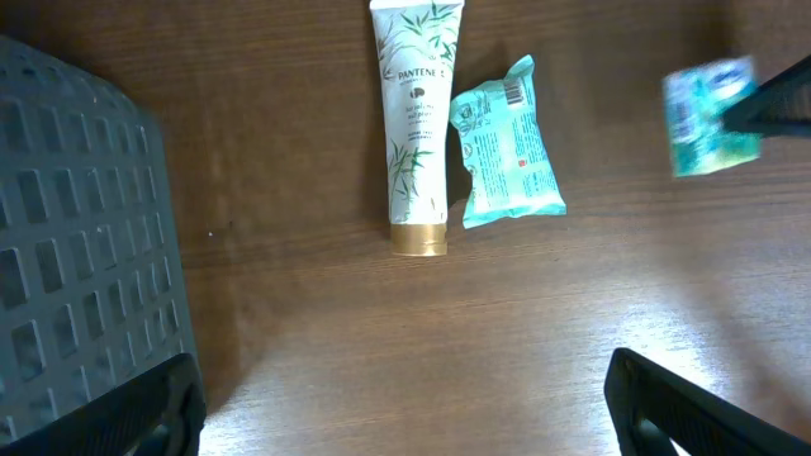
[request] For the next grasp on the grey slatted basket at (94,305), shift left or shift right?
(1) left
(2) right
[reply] 1
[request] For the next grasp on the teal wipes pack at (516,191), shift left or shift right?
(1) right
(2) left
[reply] 1
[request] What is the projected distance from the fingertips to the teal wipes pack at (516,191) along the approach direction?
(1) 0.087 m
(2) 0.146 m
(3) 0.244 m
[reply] 3
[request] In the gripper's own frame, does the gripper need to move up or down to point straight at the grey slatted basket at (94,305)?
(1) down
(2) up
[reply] 1
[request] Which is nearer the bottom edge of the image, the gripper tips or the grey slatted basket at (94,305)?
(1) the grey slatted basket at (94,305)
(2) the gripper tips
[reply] 2
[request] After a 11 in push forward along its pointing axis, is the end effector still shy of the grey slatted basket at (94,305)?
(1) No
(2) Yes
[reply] 1
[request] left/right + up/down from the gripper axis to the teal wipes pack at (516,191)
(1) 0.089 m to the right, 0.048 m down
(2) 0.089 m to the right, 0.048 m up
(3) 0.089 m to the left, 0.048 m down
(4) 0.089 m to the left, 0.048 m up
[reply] 1
